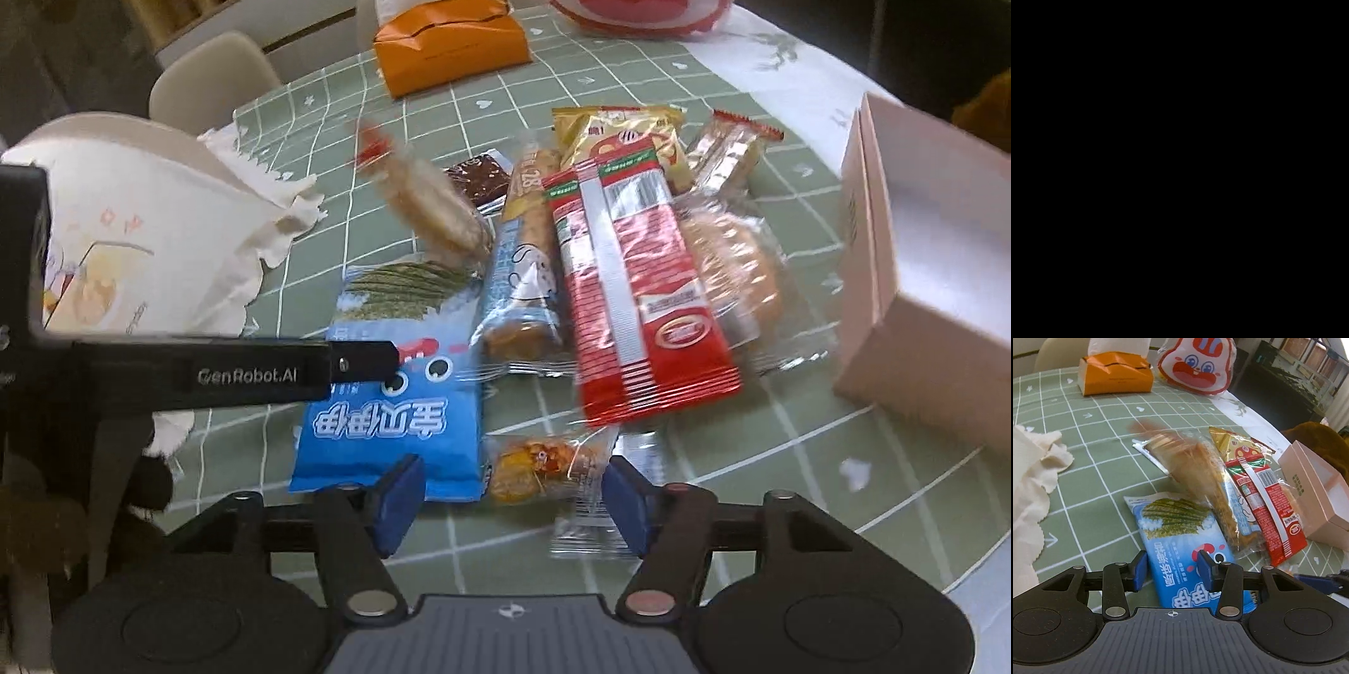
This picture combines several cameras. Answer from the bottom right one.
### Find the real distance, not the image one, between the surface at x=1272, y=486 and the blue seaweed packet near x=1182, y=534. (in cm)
14.2 cm.

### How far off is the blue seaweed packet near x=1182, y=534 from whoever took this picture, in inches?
6.5 in.

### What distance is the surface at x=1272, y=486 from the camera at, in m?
0.229 m.

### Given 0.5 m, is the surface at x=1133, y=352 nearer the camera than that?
Yes.

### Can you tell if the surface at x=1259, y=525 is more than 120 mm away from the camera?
Yes.

